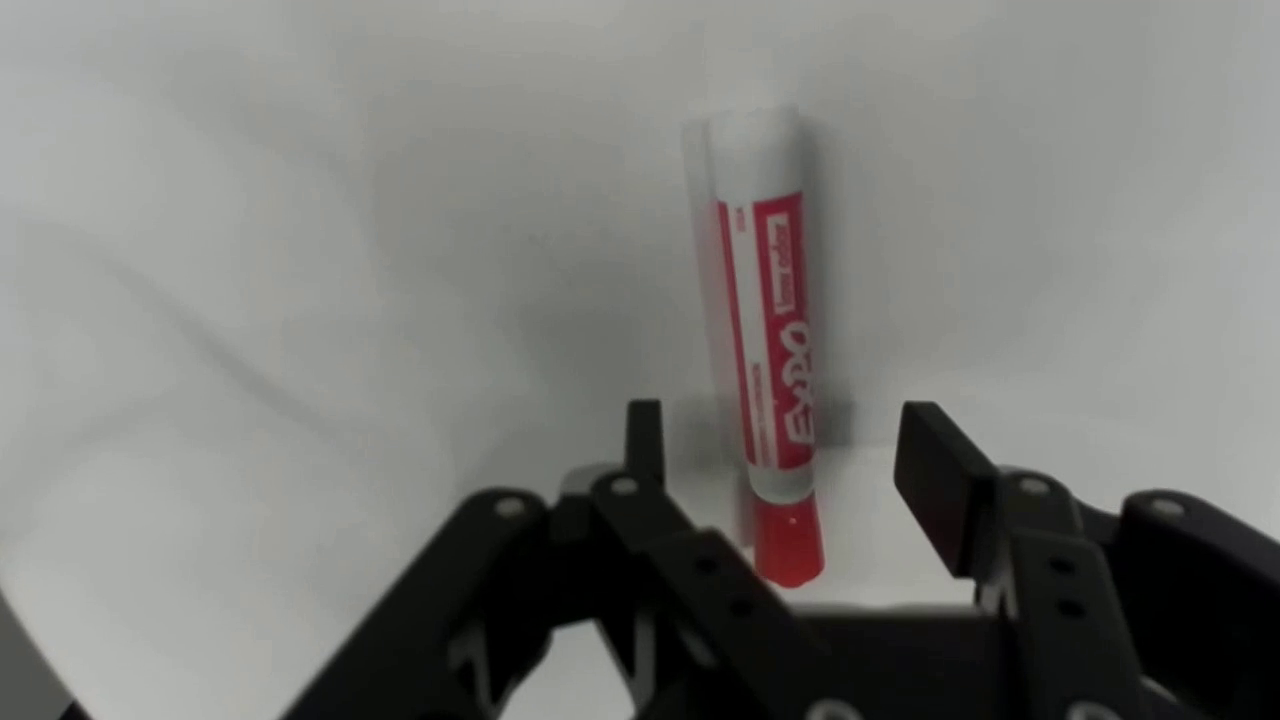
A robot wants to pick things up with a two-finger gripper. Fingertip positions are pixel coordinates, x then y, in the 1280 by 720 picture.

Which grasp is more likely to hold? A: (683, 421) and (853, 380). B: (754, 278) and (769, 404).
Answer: A

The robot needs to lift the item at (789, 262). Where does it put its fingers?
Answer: [[687, 372], [840, 350]]

